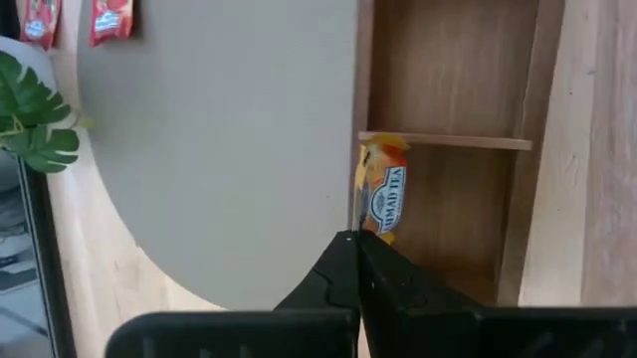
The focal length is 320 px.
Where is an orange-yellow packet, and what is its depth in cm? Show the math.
Position in the image: (381, 169)
Opposite edges: (355, 184), (403, 191)
Span in the image = sqrt((403 - 355)^2 + (191 - 184)^2) = 49 px
True span ≈ 1.7 cm
Depth = focal length * true span / span in the image = 320 * 1.7 / 49 = 11.1 cm
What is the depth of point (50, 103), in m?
0.311
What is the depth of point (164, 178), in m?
0.304
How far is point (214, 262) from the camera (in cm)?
29.3
